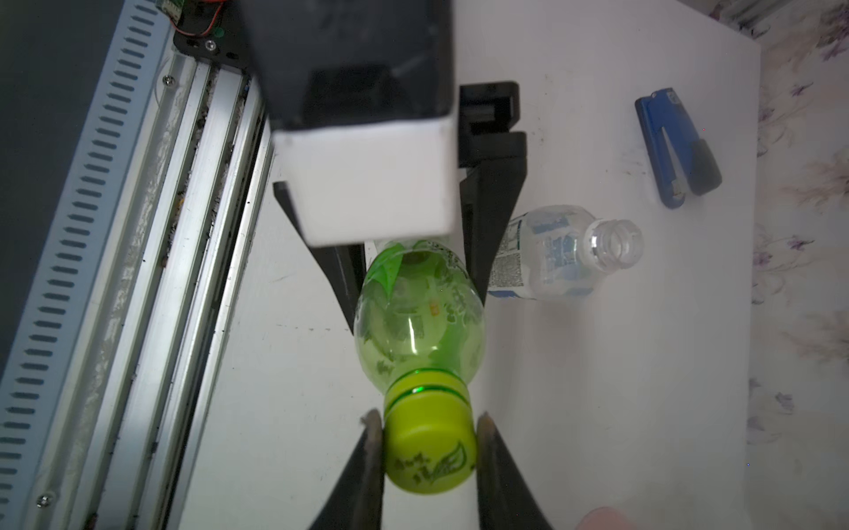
1. If I put my fingers on the right side of the blue stapler at <661, 113>, from the camera's view, are they between the blue stapler at <661, 113> and the yellow-green cap at <429, 427>?
no
2. If the blue stapler at <661, 113> tows the yellow-green cap at <429, 427> behind it, which way is the pair heading in the image, right or left?
right
